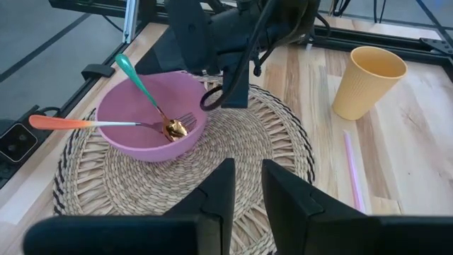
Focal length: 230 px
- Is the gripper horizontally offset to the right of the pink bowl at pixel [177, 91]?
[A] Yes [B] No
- A
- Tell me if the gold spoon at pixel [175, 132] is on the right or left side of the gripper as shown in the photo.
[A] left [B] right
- A
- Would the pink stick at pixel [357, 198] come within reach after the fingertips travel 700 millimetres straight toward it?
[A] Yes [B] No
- A
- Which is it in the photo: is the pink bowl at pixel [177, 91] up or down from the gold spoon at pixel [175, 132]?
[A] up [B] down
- A
